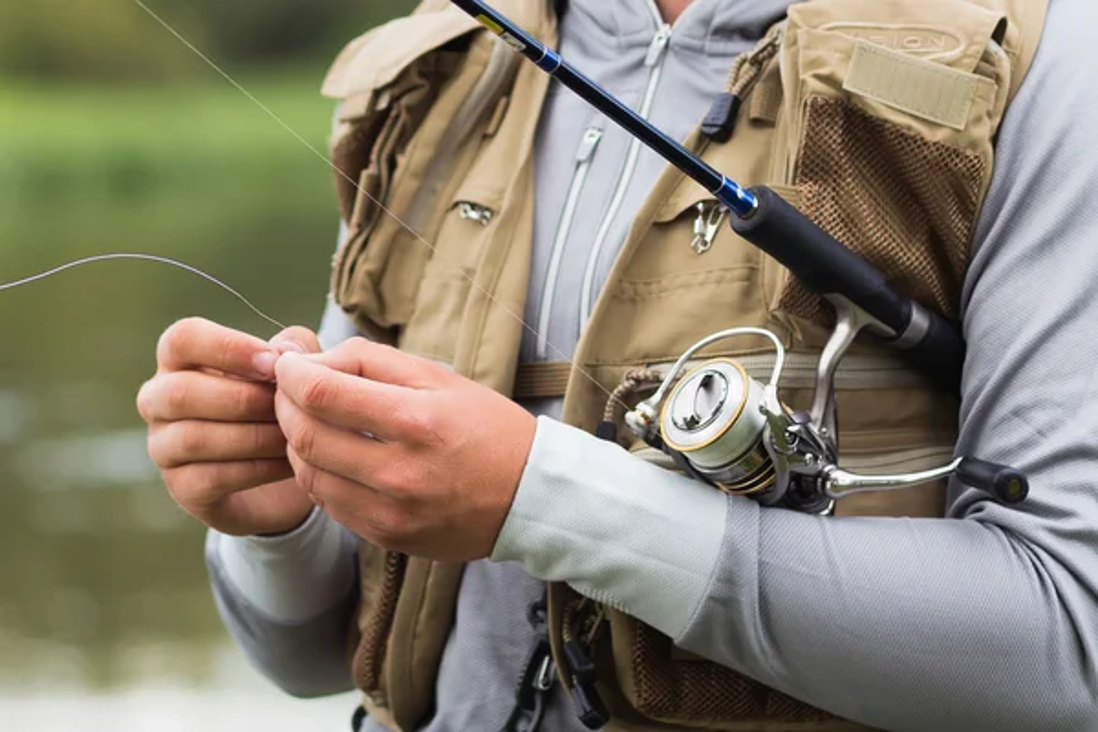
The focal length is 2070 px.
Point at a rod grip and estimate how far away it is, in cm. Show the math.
Location: (851, 284)
Endpoints: (749, 191), (961, 365)
Span in pixels = sqrt((961 - 749)**2 + (365 - 191)**2) = 274 px
Actual span ~ 10.1 cm
Depth = focal length * actual span / span in pixels = 2070 * 10.1 / 274 = 76.3 cm
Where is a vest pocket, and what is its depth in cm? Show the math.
Location: (407, 152)
Endpoints: (359, 324), (443, 13)
Span in pixels = sqrt((443 - 359)**2 + (324 - 13)**2) = 322 px
Actual span ~ 14.0 cm
Depth = focal length * actual span / span in pixels = 2070 * 14.0 / 322 = 90.0 cm
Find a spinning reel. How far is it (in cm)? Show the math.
Location: (773, 434)
Endpoints: (637, 405), (1025, 489)
Span in pixels = sqrt((1025 - 637)**2 + (489 - 405)**2) = 397 px
Actual span ~ 14.3 cm
Depth = focal length * actual span / span in pixels = 2070 * 14.3 / 397 = 74.6 cm
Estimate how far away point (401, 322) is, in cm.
90.4
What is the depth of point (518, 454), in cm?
73.6
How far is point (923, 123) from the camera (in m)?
0.769
